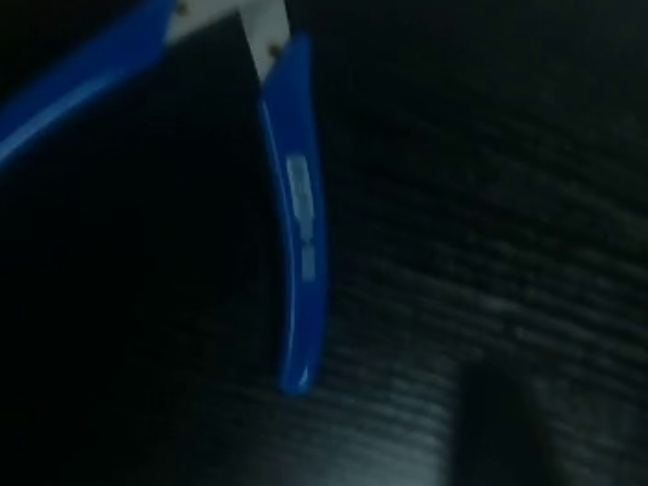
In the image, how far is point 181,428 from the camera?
277 millimetres

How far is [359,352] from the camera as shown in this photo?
0.285 meters

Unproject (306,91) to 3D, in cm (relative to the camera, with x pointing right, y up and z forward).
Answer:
(-0.4, 3.8, 28.0)

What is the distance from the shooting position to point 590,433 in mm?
296

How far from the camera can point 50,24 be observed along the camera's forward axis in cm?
26.8

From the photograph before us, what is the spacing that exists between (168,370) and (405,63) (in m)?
0.098

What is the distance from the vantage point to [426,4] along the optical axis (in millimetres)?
285

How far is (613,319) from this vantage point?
296 mm

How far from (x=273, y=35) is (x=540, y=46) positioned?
0.069m

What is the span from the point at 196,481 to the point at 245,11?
118 mm

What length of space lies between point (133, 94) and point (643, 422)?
0.511ft

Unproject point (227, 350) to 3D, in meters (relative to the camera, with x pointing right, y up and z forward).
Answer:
(-0.024, -0.027, 0.278)

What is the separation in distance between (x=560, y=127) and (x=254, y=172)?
8.0cm

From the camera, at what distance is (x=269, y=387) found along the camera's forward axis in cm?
28.1

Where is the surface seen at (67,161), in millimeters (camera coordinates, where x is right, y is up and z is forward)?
(-63, 20, 269)

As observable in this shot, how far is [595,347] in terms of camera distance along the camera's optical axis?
29.6cm

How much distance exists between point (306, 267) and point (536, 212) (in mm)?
61

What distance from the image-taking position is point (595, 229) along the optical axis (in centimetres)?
29.5
